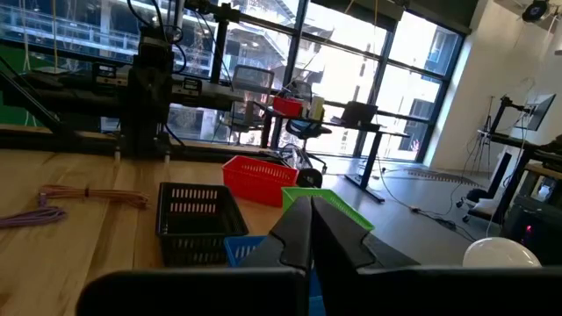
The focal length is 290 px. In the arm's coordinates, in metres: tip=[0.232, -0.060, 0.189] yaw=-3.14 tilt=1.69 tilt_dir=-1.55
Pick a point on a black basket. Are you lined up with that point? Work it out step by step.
Black basket: pixel (199, 219)
Going straight down, the gripper lands: below the picture
Offset right in the picture ≈ -0.124 m
Offset up in the picture ≈ 0.345 m
Picture right, in the arm's axes = (cos(yaw), sin(yaw)) = (cos(-3.14), sin(-3.14)) = (-1.000, -0.002)
Picture up, in the arm's axes = (-sin(yaw), cos(yaw)) = (0.002, -1.000)
Move = offset right × picture right + offset up × picture up = -0.124 × (-1.000, -0.002) + 0.345 × (0.002, -1.000) = (0.125, -0.345) m
New position = tip + move = (0.232, -0.060) + (0.125, -0.345) = (0.357, -0.405) m
Length of the move = √(0.125² + (-0.345)²) = 0.367 m
Lined up (within 0.02 m)? 0.367 ≥ 0.02, so no
